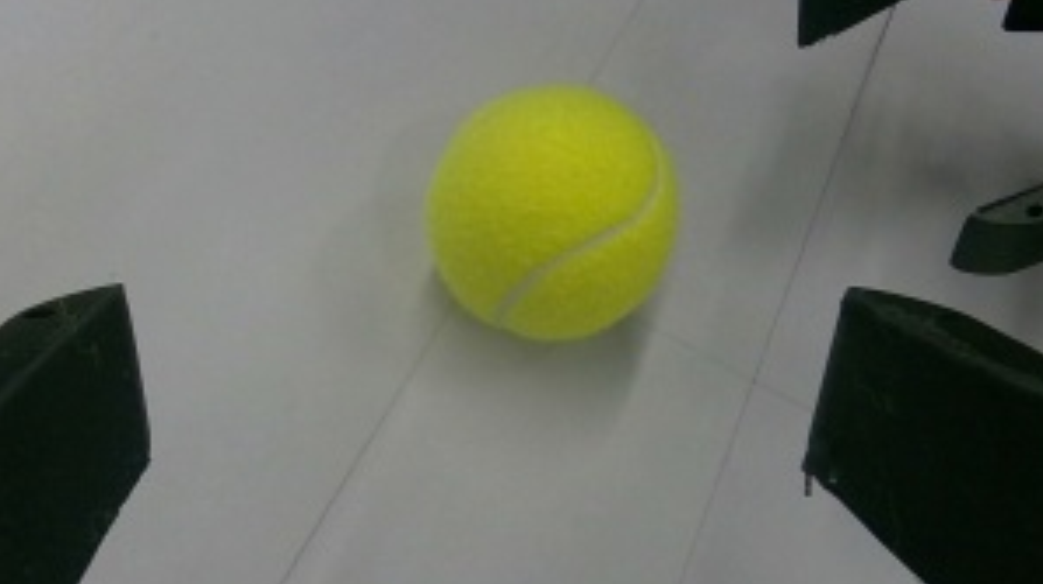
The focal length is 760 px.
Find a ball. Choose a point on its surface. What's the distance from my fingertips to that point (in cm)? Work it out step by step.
Where the fingertips would meet: pixel (464, 355), depth ≈ 10.8 cm
Ball: pixel (551, 215), depth ≈ 17.8 cm
Ahead = object depth - fingertip depth = 17.8 - 10.8 = 7.0 cm
Right of the fingertips ≈ 2.4 cm
Down from the fingertips ≈ -3.6 cm
Distance = √(ahead² + right² + down²) = √(7.0² + 2.4² + (-3.6)²) = 8.2 cm
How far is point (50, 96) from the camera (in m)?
0.24
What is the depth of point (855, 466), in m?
0.09
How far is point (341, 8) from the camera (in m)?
0.28
